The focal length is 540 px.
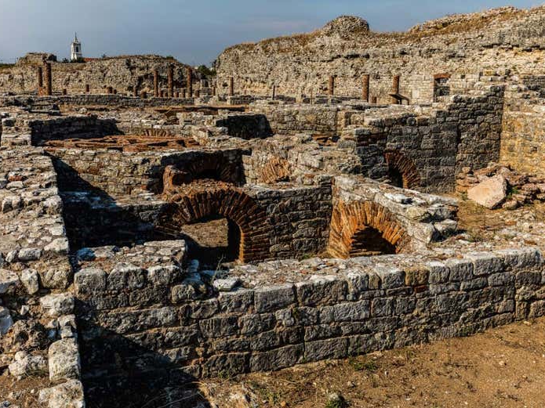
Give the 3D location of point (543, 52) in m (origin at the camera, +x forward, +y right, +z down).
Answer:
(20.69, 10.44, -5.84)

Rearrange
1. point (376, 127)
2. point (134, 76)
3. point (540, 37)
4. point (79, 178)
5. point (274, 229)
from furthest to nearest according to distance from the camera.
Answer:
1. point (134, 76)
2. point (540, 37)
3. point (376, 127)
4. point (79, 178)
5. point (274, 229)

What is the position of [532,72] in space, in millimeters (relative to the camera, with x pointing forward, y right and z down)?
(20870, 10128, -5126)

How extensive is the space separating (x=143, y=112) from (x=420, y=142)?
9696mm

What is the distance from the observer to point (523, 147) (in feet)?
45.9

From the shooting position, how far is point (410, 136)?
1356cm

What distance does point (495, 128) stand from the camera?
1464 cm

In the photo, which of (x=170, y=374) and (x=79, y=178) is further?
(x=79, y=178)

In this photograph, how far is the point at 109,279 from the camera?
4.44 metres

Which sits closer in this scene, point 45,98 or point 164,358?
point 164,358

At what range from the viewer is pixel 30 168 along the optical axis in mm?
7836

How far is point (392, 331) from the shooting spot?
17.2 feet

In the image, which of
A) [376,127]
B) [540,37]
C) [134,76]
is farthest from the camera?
[134,76]

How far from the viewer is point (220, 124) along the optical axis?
1508cm

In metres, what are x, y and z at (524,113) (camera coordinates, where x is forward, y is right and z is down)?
(14.02, 6.58, -2.36)

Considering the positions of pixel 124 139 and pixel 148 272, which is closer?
pixel 148 272

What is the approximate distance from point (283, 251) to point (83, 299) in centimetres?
456

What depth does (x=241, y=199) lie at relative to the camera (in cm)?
814

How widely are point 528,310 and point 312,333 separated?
8.48 ft

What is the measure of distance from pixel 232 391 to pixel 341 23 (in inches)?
1275

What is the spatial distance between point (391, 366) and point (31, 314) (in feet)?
10.3

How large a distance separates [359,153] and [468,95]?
4014 millimetres

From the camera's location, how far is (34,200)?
5.88 meters
